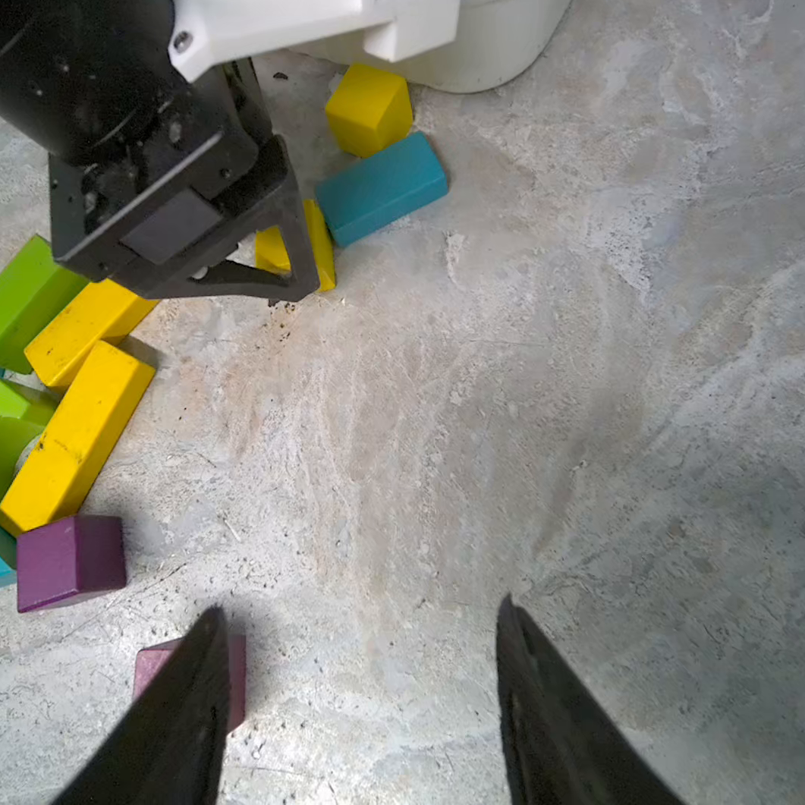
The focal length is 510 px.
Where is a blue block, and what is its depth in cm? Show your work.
Pixel: (391, 183)
Edges: (365, 159), (396, 219)
Apparent size = √((396 - 365)² + (219 - 159)²) = 68 px
Real size ≈ 3.3 cm
Distance from the camera = focal length × real size / apparent size = 510 × 3.3 / 68 = 24.8 cm
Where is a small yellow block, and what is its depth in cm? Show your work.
Pixel: (46, 493)
Edges: (45, 429), (103, 463)
Apparent size = √((103 - 45)² + (463 - 429)²) = 67 px
Real size ≈ 3.2 cm
Distance from the camera = focal length × real size / apparent size = 510 × 3.2 / 67 = 24.4 cm
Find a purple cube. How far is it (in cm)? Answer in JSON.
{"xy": [72, 553], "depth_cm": 20.8}
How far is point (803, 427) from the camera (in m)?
0.195
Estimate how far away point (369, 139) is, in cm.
25.7
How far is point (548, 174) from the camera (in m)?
0.250
